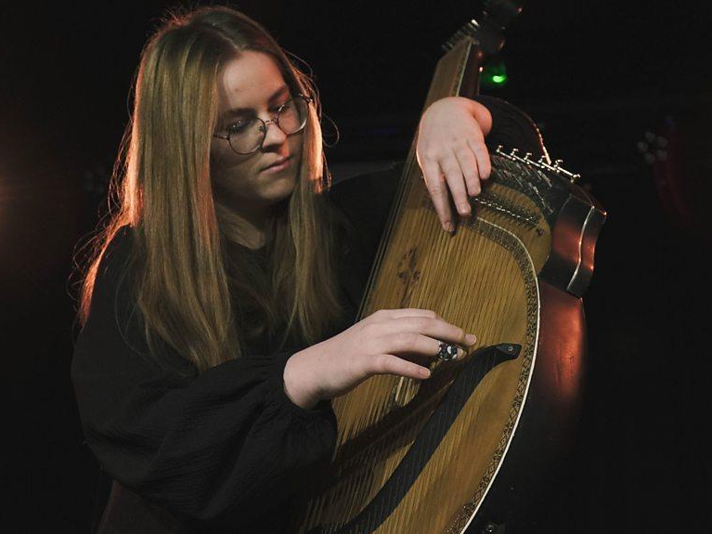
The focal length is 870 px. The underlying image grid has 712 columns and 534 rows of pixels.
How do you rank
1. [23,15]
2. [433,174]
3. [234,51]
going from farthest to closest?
[23,15], [234,51], [433,174]

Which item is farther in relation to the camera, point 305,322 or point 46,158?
point 46,158

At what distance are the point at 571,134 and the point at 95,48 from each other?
1.84m

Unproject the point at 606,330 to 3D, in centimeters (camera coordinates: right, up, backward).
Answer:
(115, -29, -403)

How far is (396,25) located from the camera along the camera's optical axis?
3.15 metres

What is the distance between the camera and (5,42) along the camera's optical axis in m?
3.10

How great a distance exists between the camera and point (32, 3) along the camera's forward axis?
299 centimetres

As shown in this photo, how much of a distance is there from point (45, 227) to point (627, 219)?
2534 millimetres

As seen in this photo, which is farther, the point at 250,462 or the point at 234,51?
the point at 234,51

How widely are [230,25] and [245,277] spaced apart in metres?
0.43

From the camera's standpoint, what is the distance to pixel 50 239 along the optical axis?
360 centimetres

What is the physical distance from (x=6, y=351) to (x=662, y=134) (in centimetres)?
285

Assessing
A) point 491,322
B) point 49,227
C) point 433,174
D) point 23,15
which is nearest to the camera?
point 491,322

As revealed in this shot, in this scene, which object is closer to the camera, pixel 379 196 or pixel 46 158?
pixel 379 196

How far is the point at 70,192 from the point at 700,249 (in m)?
2.73

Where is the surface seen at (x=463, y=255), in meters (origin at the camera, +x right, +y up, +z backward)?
(0.14, 0.01, -1.15)

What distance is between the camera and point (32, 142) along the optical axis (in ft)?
11.2

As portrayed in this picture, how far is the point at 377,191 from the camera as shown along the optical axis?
65.8 inches

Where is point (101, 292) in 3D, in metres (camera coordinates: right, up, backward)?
(-0.39, -0.04, -1.32)

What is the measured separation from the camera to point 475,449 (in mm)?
927

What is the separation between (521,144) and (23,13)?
7.35 ft

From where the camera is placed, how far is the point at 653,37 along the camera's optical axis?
3153 millimetres

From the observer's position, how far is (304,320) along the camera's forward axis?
4.63 ft
